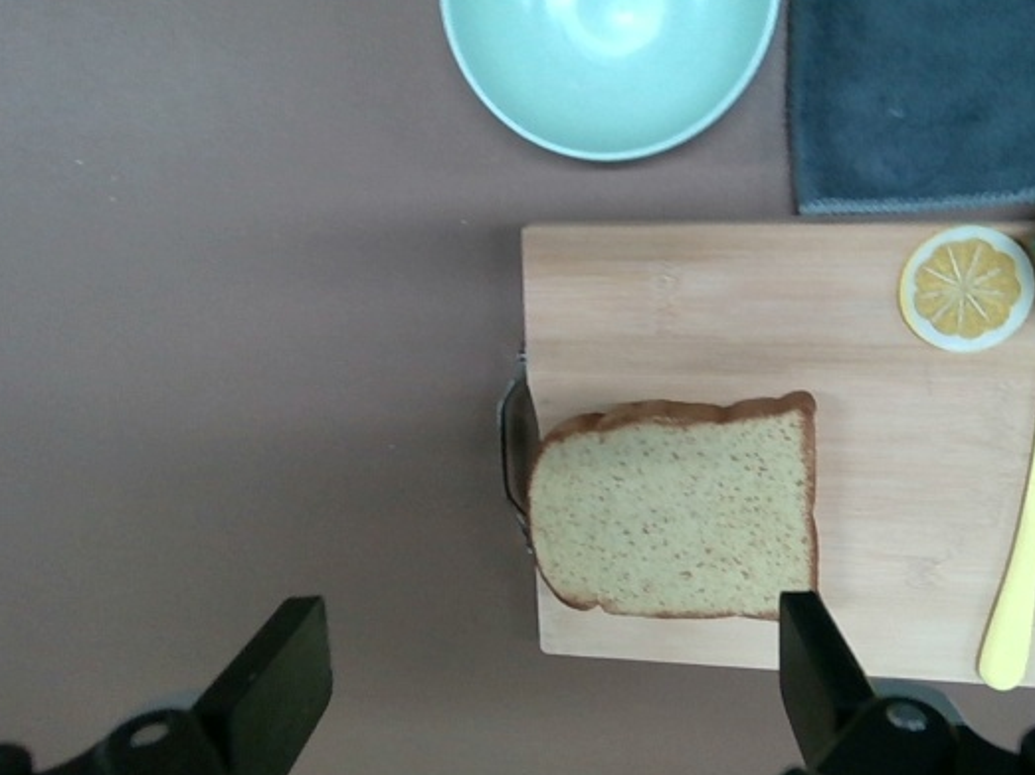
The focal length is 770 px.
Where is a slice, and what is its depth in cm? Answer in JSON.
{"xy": [669, 505], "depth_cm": 37.7}
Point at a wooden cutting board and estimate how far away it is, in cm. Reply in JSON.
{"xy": [717, 313], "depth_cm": 36.6}
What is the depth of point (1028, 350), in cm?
35.0
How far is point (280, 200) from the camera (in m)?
0.390
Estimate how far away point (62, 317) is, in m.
0.422
